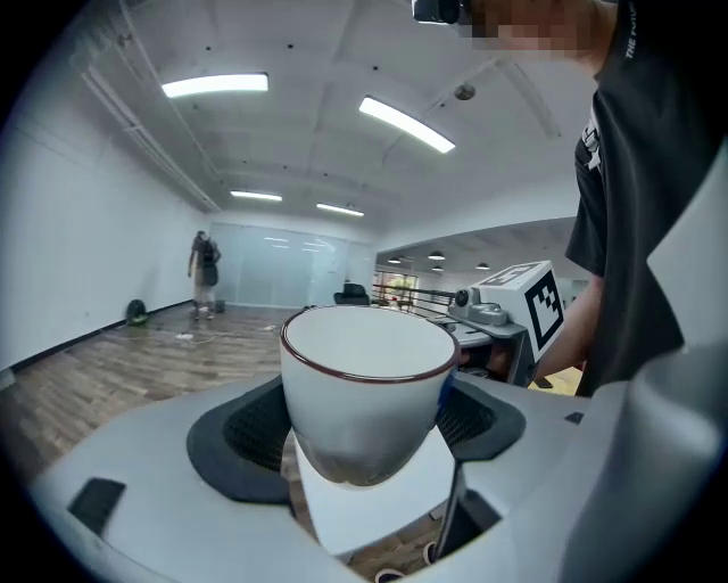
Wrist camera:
Operator: Where in the image can you see the cup?
Robot: (364, 387)
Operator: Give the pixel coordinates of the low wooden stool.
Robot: I can't spot any low wooden stool.
